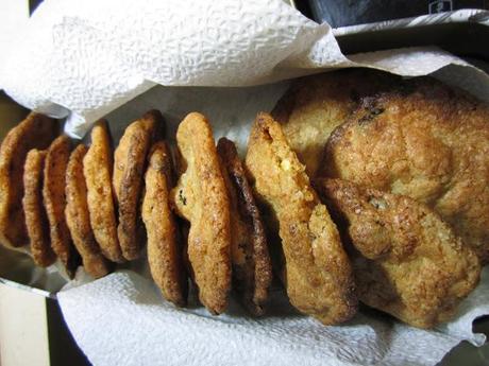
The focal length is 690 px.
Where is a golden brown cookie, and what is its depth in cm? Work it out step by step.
Position in the image: (301, 228)
Endpoints: (256, 118), (339, 321)
Span in the image = √((339 − 256)² + (321 − 118)²) = 219 px
Real span ≈ 8.1 cm
Depth = focal length × real span ÷ span in the image = 690 × 8.1 ÷ 219 = 25.5 cm
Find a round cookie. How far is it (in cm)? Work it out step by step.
Position in the image: (402, 254)
Endpoints: (319, 179), (455, 307)
Span in the image = √((455 − 319)² + (307 − 179)²) = 187 px
Real span ≈ 6.9 cm
Depth = focal length × real span ÷ span in the image = 690 × 6.9 ÷ 187 = 25.5 cm
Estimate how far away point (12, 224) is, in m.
0.33
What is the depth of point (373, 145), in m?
0.27
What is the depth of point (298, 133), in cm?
29.0
